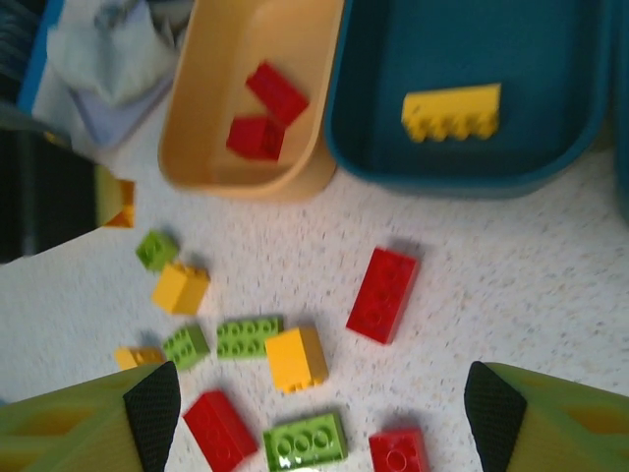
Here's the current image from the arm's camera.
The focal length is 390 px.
If you stretched a string from the dark teal tray at pixel (550, 59) straight to the surface at (478, 100), how long would it be? 7.1cm
What's the distance from my viewpoint to the dark teal tray at pixel (550, 59)? 27.4cm
Estimate how far from the lens the surface at (365, 342) is. 29.2cm
Estimate depth: the surface at (8, 120). 46.6cm
Could you estimate how far the surface at (478, 100) is from the camera? 25.9cm
